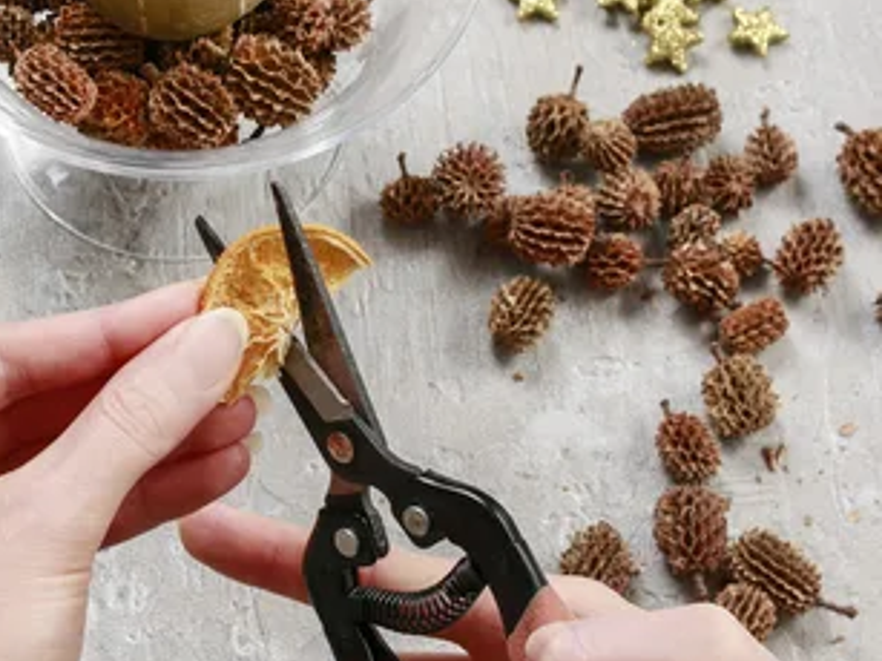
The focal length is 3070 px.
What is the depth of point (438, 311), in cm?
90.6
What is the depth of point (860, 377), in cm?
89.8
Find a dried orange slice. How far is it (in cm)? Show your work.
Location: (274, 291)
Opposite edges: (225, 400), (326, 225)
Size in pixels = √((326 − 225)² + (400 − 225)²) = 202 px
Actual size ≈ 5.1 cm
Depth = focal length × actual size ÷ size in pixels = 3070 × 5.1 ÷ 202 = 77.5 cm
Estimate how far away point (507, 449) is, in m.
0.886
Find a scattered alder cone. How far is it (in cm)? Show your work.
Location: (780, 573)
Opposite edges: (736, 541), (854, 616)
Size in pixels = √((854 − 736)² + (616 − 541)²) = 140 px
Actual size ≈ 3.9 cm
Depth = focal length × actual size ÷ size in pixels = 3070 × 3.9 ÷ 140 = 85.5 cm
